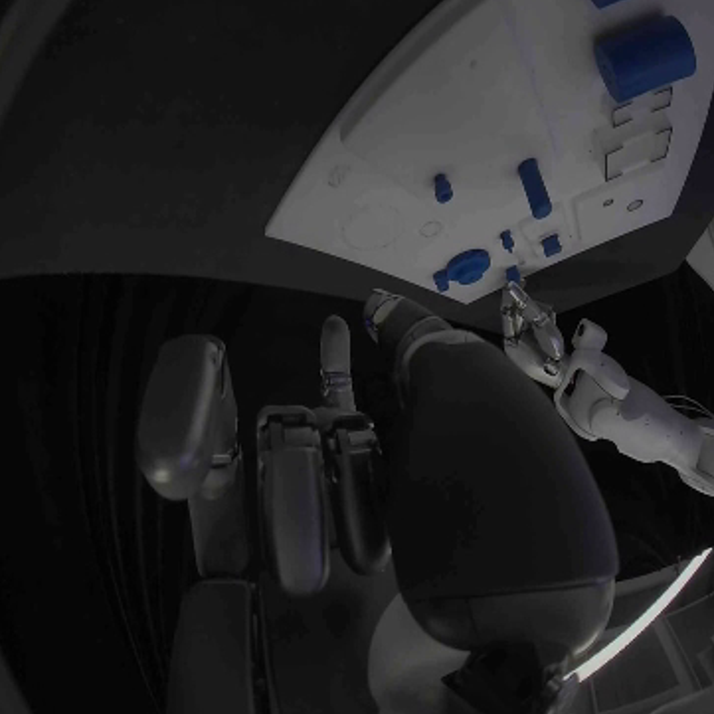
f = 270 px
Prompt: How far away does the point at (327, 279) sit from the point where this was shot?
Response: about 342 mm

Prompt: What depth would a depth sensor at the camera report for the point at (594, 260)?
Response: about 348 mm

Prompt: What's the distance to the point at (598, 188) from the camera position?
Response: about 185 mm

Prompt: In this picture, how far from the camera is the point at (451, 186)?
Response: about 188 mm

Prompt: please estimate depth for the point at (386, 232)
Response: about 258 mm

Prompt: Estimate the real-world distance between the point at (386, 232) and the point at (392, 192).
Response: about 51 mm

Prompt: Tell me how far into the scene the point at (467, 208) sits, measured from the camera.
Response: about 214 mm

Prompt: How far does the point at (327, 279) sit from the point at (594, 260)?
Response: about 469 mm

